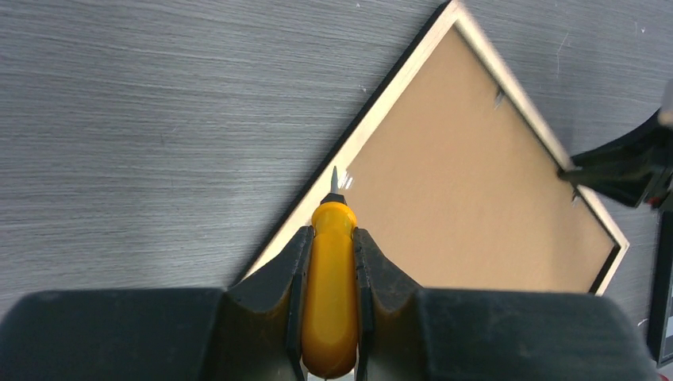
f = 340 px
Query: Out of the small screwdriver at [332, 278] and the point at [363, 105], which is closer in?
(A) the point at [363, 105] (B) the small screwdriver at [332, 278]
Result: (B) the small screwdriver at [332, 278]
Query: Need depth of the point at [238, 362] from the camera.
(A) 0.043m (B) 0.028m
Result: (A) 0.043m
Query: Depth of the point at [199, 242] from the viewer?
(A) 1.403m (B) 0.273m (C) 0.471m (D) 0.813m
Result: (B) 0.273m
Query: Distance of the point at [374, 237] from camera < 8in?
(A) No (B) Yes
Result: (A) No
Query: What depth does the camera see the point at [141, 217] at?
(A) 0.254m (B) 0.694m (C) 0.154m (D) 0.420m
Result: (A) 0.254m
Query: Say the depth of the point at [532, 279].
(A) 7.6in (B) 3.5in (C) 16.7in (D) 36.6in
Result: (C) 16.7in
